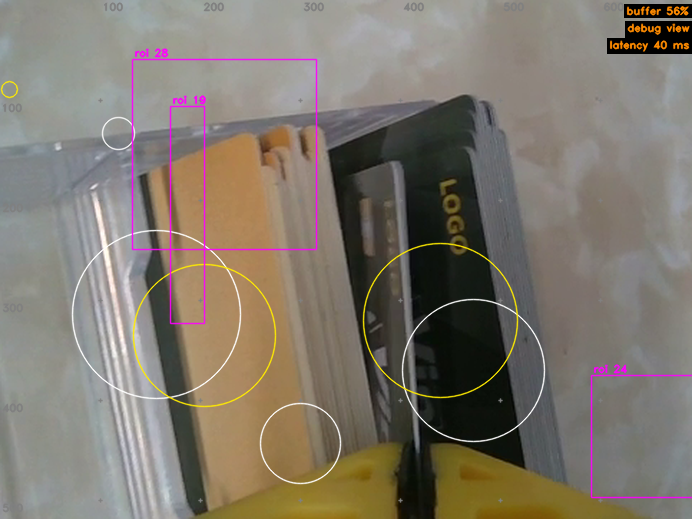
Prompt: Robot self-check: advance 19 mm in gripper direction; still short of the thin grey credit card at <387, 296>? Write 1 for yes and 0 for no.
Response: 1

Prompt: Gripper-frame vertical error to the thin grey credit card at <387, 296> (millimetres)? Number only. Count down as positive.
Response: -17

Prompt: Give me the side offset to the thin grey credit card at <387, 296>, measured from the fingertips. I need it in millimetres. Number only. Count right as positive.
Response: -6

